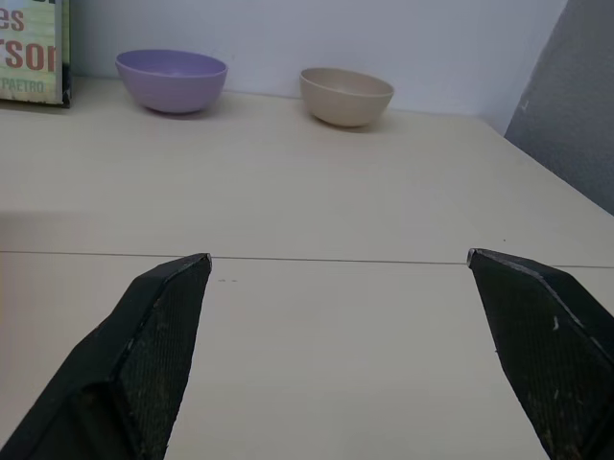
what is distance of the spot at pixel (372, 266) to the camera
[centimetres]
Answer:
30.1 centimetres
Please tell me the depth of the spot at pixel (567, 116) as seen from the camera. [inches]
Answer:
24.1 inches
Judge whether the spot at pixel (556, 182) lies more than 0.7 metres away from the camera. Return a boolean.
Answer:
False
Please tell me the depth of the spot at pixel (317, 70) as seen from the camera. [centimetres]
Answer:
60.4 centimetres
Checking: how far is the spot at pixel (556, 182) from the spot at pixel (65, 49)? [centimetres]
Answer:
65.4 centimetres
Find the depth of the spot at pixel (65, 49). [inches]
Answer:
17.4 inches
